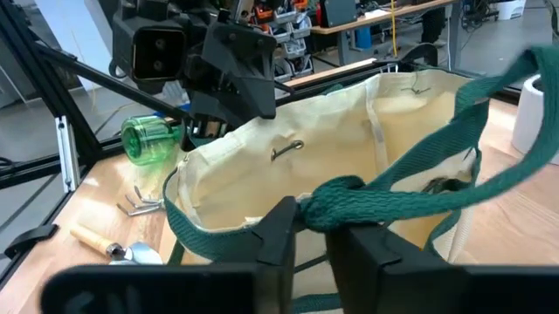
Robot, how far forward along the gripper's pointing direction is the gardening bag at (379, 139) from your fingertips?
10.7 centimeters.
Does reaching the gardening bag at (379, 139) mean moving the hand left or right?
Right.
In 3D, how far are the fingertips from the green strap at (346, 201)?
2.7 centimeters.
